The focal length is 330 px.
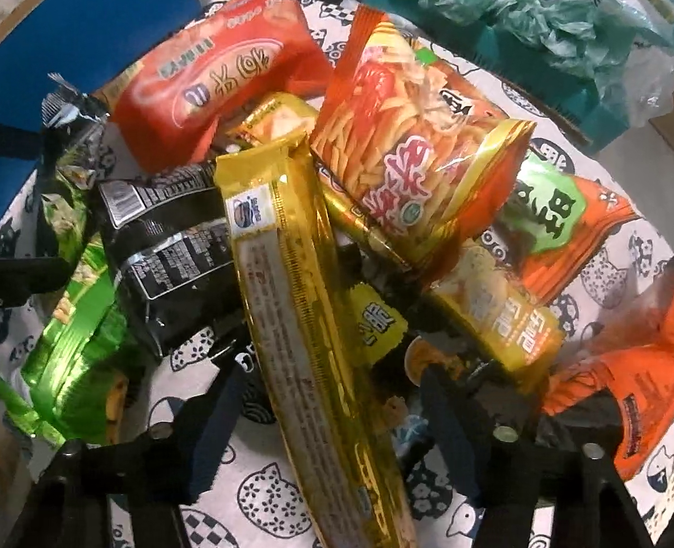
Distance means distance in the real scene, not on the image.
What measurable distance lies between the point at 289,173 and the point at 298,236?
0.084 feet

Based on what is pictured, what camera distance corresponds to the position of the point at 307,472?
103 mm

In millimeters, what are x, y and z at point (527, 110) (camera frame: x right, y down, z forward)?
(136, -118, 182)

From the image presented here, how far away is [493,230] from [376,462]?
146 millimetres

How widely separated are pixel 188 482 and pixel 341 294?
84 mm

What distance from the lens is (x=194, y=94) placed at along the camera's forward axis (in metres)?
0.144

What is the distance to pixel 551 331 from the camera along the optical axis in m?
0.141

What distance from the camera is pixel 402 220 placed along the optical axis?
0.389 feet

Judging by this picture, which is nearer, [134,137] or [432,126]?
[432,126]

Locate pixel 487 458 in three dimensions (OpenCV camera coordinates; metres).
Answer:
(0.037, 0.044, 0.063)

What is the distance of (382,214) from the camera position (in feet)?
0.402

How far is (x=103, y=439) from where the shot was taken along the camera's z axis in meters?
0.105

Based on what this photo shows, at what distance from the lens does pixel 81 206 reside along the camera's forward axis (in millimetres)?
108

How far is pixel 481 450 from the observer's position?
66mm

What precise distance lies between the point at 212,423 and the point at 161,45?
0.658 ft

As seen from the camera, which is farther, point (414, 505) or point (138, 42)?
point (138, 42)

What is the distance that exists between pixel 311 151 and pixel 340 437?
4.47 inches

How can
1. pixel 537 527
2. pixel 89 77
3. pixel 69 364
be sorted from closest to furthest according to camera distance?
1. pixel 69 364
2. pixel 537 527
3. pixel 89 77

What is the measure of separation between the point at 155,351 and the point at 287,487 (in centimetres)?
9.6

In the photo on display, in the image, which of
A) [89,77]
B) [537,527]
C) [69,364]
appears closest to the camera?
[69,364]

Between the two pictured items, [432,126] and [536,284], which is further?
[536,284]

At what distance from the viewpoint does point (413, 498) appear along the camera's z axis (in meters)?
0.140

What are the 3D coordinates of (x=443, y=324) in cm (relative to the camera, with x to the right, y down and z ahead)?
(5.7, 2.6, 16.6)
